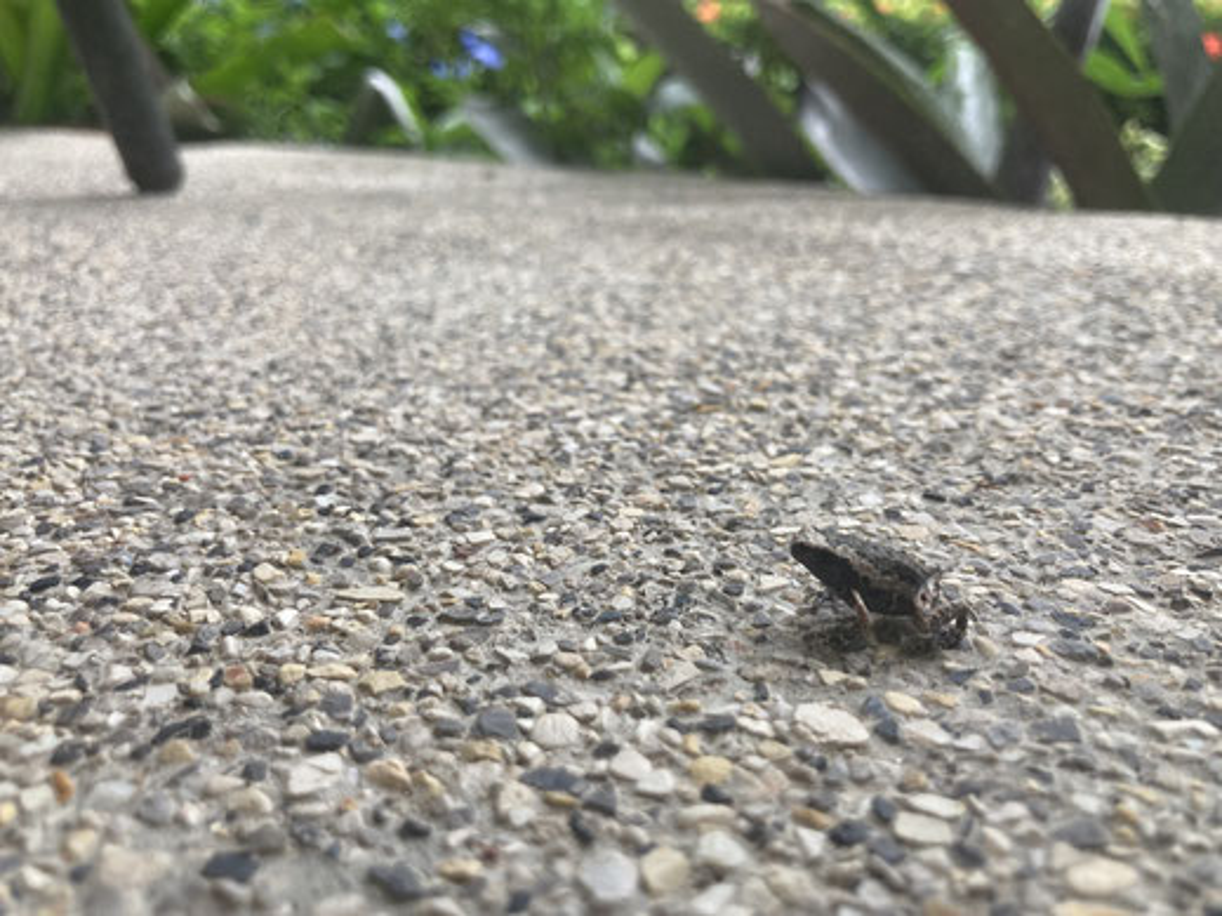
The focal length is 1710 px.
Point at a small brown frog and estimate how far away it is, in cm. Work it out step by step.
Pixel: (884, 585)
Edge pixels: (794, 542), (966, 627)
Apparent size = sqrt((966 - 794)^2 + (627 - 542)^2) = 192 px
True size ≈ 2.0 cm
Distance = focal length * true size / apparent size = 1710 * 2.0 / 192 = 17.8 cm
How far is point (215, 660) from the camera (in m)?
0.174
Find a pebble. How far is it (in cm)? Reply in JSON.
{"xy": [1100, 877], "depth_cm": 14.6}
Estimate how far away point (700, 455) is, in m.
0.227
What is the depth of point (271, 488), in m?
0.214
